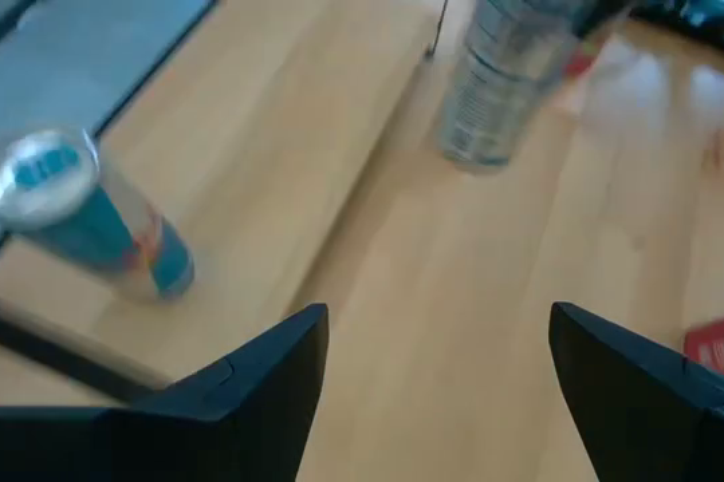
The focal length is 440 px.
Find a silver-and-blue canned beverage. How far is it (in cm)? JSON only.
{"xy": [51, 192], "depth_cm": 17.9}
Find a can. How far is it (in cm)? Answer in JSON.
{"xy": [519, 44], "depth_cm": 18.0}
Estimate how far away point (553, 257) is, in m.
0.398
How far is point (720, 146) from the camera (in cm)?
47.4
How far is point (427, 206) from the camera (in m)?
0.402
